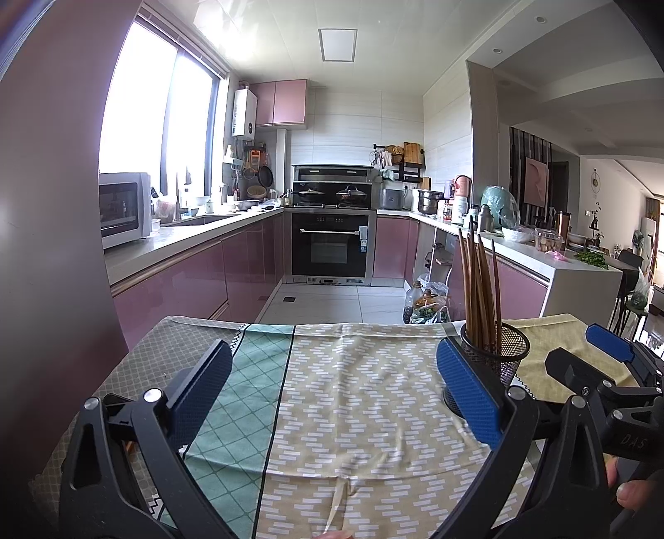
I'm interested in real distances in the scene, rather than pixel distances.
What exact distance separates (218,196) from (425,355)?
7.571 feet

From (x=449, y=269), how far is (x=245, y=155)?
231.4 cm

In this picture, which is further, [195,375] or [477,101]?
[477,101]

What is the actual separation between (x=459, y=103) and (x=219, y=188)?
2292 millimetres

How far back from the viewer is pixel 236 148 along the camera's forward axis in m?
2.29

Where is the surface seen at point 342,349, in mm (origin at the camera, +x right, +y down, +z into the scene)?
(12, 123, 373)

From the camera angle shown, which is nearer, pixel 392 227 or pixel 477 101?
pixel 477 101

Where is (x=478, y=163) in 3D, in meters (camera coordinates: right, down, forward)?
(1.103, -0.806, 1.611)

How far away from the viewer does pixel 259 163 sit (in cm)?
264.7

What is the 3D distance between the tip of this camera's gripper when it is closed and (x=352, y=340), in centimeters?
28.0

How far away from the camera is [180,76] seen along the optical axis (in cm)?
128.7

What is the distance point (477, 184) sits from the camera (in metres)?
1.66

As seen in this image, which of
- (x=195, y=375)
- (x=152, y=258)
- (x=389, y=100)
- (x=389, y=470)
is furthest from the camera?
(x=389, y=100)

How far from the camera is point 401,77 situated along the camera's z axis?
81.98 inches

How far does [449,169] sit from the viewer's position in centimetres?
205.9

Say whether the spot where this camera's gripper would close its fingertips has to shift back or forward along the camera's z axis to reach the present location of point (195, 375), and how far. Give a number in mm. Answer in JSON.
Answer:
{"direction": "back", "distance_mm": 53}

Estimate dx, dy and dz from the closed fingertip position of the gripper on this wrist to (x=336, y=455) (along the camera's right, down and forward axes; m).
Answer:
(0.003, 0.148, 0.071)

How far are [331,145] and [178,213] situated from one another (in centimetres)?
195.5

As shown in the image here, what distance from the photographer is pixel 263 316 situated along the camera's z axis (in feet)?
6.35

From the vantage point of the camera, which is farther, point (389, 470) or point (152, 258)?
point (152, 258)

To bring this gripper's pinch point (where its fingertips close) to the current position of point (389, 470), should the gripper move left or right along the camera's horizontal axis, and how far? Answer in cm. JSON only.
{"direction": "right", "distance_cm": 5.2}

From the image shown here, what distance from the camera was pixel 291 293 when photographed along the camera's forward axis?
239.1cm

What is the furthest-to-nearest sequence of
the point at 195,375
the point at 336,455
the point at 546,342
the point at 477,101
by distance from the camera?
the point at 477,101
the point at 546,342
the point at 336,455
the point at 195,375

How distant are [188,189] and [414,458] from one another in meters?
1.82

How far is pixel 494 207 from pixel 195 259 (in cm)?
178.9

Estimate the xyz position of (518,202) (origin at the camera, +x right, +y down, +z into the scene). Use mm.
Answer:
(2573, -918, 2821)

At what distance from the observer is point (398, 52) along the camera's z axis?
1.58m
